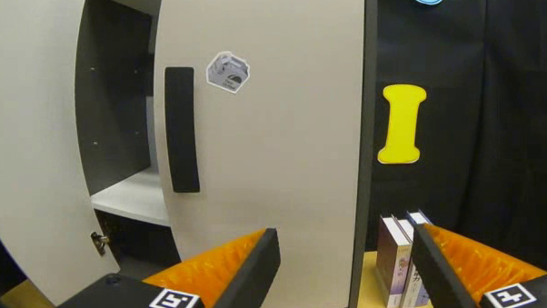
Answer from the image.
Q: Identify whichever of the point at [183, 165] and the point at [416, 202] lies farther from the camera.
A: From the camera's viewpoint, the farther of the point at [183, 165] and the point at [416, 202] is the point at [416, 202].
Q: Now determine: the point at [233, 150] or the point at [120, 251], which is farther from the camera?
A: Of the pair the point at [233, 150] and the point at [120, 251], the one farther out is the point at [120, 251].
Q: Is distance camera to the point at [315, 24] smaller than 8 inches?
A: No
Q: Depth reading at the point at [496, 10], in inches?
A: Seen from the camera, the point at [496, 10] lies at a depth of 30.1 inches.
Q: Depth of the point at [238, 139] from the viewer, in inches?
A: From the look of it, the point at [238, 139] is 14.5 inches from the camera.
Q: I'm wondering how far the point at [120, 251] is from the point at [496, 10]. (in inches)
A: Between the point at [496, 10] and the point at [120, 251], the distance is 60.2 inches.
Q: Give the 3D distance separating the point at [315, 24] and the point at [416, 202]. (in inches)
A: Taking depth into account, the point at [315, 24] and the point at [416, 202] are 39.2 inches apart.
